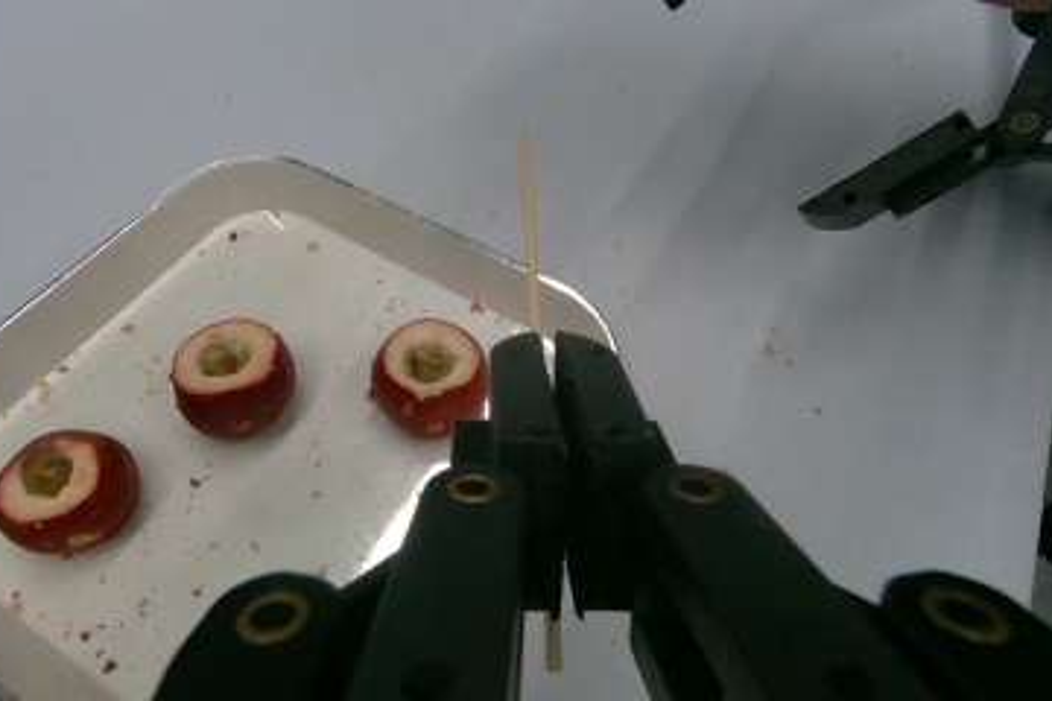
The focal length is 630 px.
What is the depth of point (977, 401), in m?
0.189
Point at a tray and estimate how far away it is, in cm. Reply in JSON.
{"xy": [264, 240], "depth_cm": 20.8}
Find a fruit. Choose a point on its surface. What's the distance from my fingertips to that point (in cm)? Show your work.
Where the fingertips would meet: at (540, 386), depth ≈ 11.2 cm
Fruit: at (235, 375), depth ≈ 15.7 cm
Ahead = object depth - fingertip depth = 15.7 - 11.2 = 4.5 cm
Right of the fingertips ≈ -7.2 cm
Down from the fingertips ≈ 0.0 cm
Total distance = √(ahead² + right² + down²) = √(4.5² + (-7.2)² + 0.0²) = 8.5 cm
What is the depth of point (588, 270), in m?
0.212
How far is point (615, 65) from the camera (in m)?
0.277
